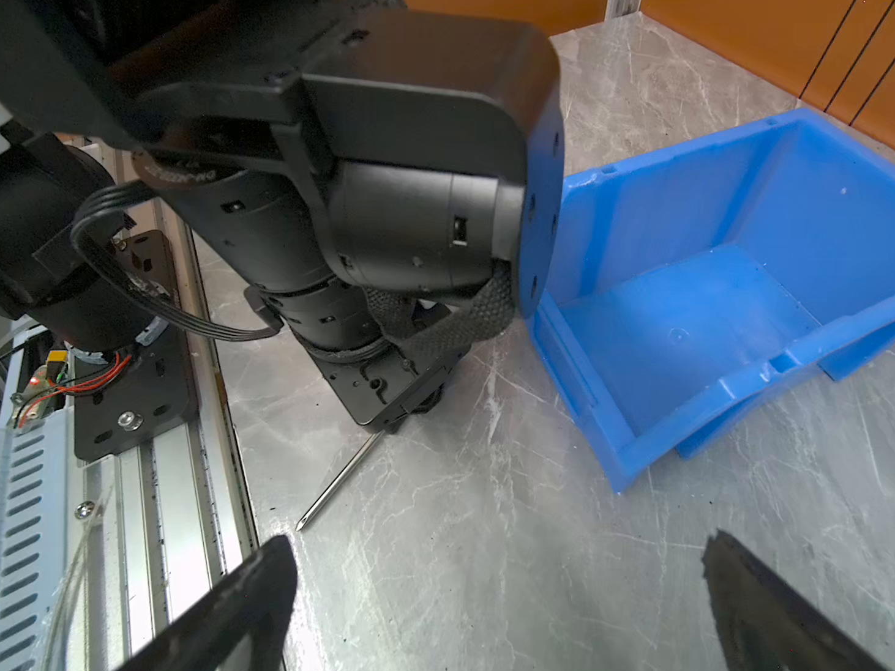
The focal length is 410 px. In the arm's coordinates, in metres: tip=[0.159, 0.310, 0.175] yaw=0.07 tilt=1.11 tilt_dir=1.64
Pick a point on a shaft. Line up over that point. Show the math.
Shaft: pixel (340, 479)
Where the gripper would land: (499, 609)
Error right in the image: about -0.098 m
Error up in the image: about 0.064 m
Image right, in the arm's axes = (cos(yaw), sin(yaw)) = (cos(0.07), sin(0.07)) = (0.998, 0.070)
Image up, in the arm's axes = (-sin(yaw), cos(yaw)) = (-0.070, 0.998)
Move = error right * image right + error up * image up = -0.098 * (0.998, 0.070) + 0.064 * (-0.070, 0.998) = (-0.102, 0.057) m
Target = tip + move = (0.159, 0.310) + (-0.102, 0.057) = (0.057, 0.367) m
Length of the move = sqrt((-0.102)^2 + 0.057^2) = 0.117 m
Lined up before moving (within 0.02 m)? 0.117 >= 0.02, so no
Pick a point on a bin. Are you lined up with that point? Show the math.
Bin: pixel (658, 219)
Where the gripper would land: (499, 609)
Error right in the image: about 0.123 m
Error up in the image: about 0.225 m
Image right, in the arm's axes = (cos(yaw), sin(yaw)) = (cos(0.07), sin(0.07)) = (0.998, 0.070)
Image up, in the arm's axes = (-sin(yaw), cos(yaw)) = (-0.070, 0.998)
Move = error right * image right + error up * image up = 0.123 * (0.998, 0.070) + 0.225 * (-0.070, 0.998) = (0.107, 0.233) m
Target = tip + move = (0.159, 0.310) + (0.107, 0.233) = (0.266, 0.543) m
Length of the move = sqrt(0.107^2 + 0.233^2) = 0.256 m
Lined up (within 0.02 m)? 0.256 >= 0.02, so no
